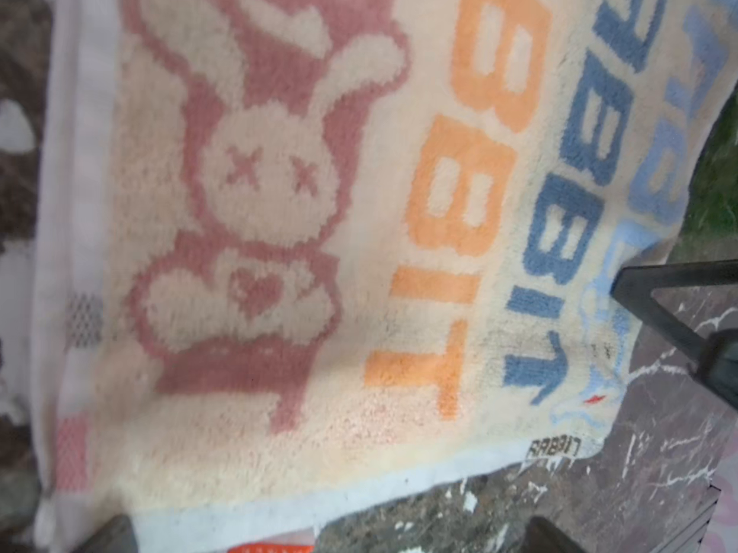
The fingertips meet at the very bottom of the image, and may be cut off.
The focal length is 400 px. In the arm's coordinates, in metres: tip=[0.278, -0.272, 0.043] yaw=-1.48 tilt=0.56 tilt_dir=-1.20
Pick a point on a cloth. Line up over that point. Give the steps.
Cloth: pixel (369, 160)
Going straight down, the gripper lands at: (274, 476)
Error right in the image ≈ 0.028 m
Error up in the image ≈ 0.081 m
Image right, in the arm's axes = (cos(yaw), sin(yaw)) = (cos(-1.48), sin(-1.48)) = (0.091, -0.996)
Image up, in the arm's axes = (-sin(yaw), cos(yaw)) = (0.996, 0.091)
Move = error right · image right + error up · image up = 0.028 · (0.091, -0.996) + 0.081 · (0.996, 0.091) = (0.083, -0.021) m
New position = tip + move = (0.278, -0.272) + (0.083, -0.021) = (0.361, -0.293) m
Length of the move = √(0.083² + (-0.021)²) = 0.086 m
Lined up before the move (within 0.02 m)? 0.086 ≥ 0.02, so no
